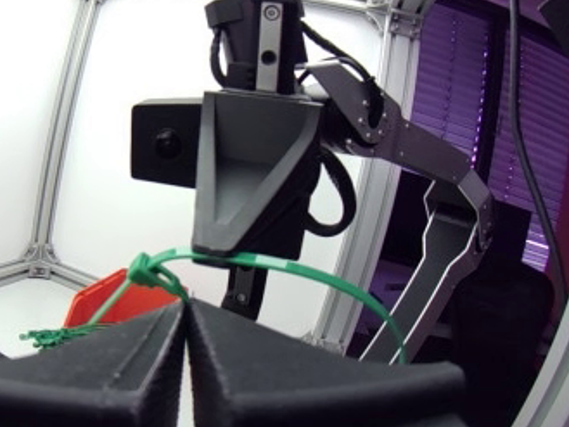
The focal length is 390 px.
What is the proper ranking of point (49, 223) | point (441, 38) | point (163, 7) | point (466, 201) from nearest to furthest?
point (466, 201) → point (163, 7) → point (49, 223) → point (441, 38)

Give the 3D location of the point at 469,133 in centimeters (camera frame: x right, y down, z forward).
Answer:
(127.4, -50.6, 240.6)

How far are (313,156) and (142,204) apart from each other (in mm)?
749

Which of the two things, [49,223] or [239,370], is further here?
[49,223]

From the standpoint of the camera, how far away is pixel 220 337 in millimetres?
70

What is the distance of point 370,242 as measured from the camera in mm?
760

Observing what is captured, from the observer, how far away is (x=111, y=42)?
2.608 feet

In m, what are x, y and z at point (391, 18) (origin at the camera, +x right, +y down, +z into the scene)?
(0.236, -0.381, 0.703)

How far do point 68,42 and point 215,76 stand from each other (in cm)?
78.1

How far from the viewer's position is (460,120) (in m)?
2.403

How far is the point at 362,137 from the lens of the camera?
276mm

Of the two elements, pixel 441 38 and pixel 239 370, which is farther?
pixel 441 38

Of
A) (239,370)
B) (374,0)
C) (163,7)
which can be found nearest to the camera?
(239,370)

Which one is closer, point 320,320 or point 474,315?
point 320,320

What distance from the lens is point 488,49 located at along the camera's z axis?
2.293 meters

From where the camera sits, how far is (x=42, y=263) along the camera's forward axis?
0.811m

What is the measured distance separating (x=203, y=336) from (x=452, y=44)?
9.225ft

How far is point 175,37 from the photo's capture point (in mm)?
783

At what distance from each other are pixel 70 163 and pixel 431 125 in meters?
2.231

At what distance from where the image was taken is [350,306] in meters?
0.775

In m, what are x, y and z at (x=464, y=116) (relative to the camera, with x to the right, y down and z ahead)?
(1.241, -0.617, 2.396)

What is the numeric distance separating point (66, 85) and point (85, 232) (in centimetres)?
36.3

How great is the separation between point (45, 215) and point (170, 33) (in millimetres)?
532
